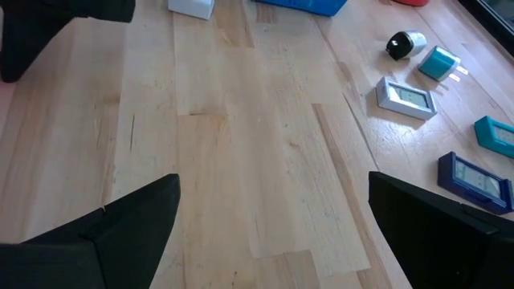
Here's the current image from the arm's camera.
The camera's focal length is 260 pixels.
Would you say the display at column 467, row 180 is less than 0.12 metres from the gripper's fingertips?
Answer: no
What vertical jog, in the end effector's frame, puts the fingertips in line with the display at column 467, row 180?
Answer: down by 0.064 metres
